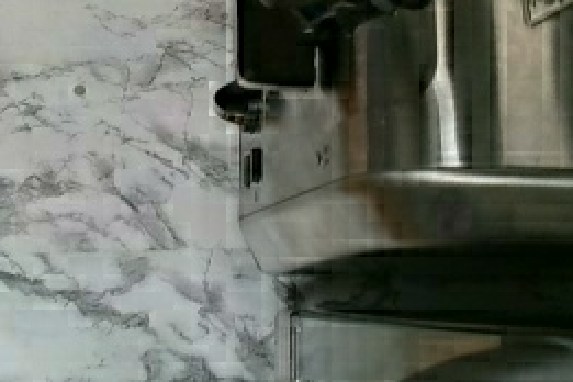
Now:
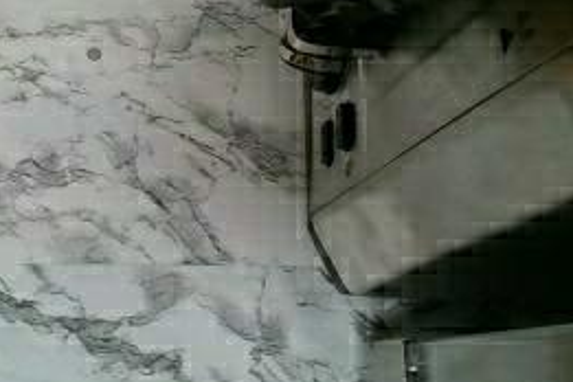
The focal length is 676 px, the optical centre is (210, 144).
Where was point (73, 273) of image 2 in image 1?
[69, 259]
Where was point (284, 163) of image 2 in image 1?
[226, 171]
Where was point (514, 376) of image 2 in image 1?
[341, 346]
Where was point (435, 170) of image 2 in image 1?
[299, 216]
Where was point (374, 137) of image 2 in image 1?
[271, 180]
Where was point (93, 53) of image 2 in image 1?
[78, 90]
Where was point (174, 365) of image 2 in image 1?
[144, 321]
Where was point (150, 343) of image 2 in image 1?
[126, 307]
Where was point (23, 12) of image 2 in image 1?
[23, 58]
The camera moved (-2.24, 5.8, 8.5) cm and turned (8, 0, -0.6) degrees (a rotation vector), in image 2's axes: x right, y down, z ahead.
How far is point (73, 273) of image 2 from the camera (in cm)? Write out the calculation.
Match in image 1: (69, 259)
Lens distortion: small
With the camera's turn undone = (69, 259) rotated by (-8, 0, 0.6) degrees = (62, 358)
Disparity in y = 358 − 273 = 85 px
Pixels from centre = 358 − 144 = 214 px
Depth = (focal length × move down − pixels from centre × move ahead) / disparity = (676 × 5.8 − 214 × 8.5) / 85 = (3920.8 − 1819) / 85 = 2101.8 / 85 = 24.7 cm
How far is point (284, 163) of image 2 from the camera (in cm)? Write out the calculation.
Match in image 1: (226, 171)
Lens distortion: small
With the camera's turn undone = (226, 171) rotated by (-8, 0, 0.6) degrees = (225, 267)
Disparity in y = 267 − 163 = 104 px
Pixels from centre = 267 − 144 = 123 px
Depth = (focal length × move down − pixels from centre × move ahead) / disparity = (676 × 5.8 − 123 × 8.5) / 104 = (3920.8 − 1045.5) / 104 = 2875.3 / 104 = 27.6 cm
